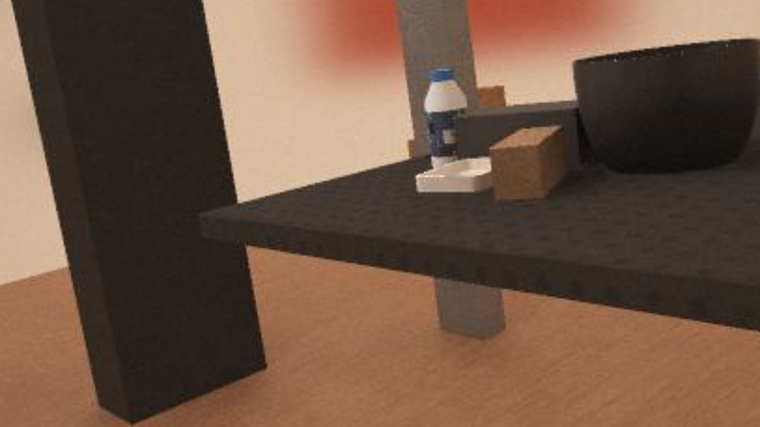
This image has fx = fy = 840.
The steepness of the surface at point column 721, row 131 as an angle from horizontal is 72 deg.
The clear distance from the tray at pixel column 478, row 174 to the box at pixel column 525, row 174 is 11mm.
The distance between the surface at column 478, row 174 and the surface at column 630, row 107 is 207mm.
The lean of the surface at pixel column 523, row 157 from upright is 0 deg.
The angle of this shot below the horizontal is 11 deg.
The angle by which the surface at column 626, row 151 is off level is 67 deg.
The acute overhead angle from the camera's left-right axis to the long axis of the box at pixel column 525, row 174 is 67 deg.
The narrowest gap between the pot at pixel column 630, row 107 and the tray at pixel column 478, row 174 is 77mm.
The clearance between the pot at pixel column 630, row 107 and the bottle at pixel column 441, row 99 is 168mm.
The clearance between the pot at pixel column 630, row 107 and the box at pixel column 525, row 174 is 20mm.
